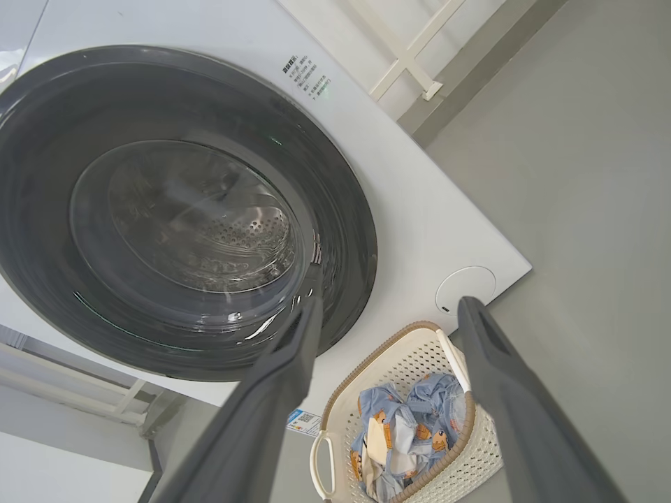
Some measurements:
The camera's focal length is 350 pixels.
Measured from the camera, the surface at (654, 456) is 30.8 centimetres away.
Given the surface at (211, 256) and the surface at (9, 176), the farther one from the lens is the surface at (211, 256).
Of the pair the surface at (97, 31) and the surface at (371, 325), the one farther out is the surface at (371, 325).
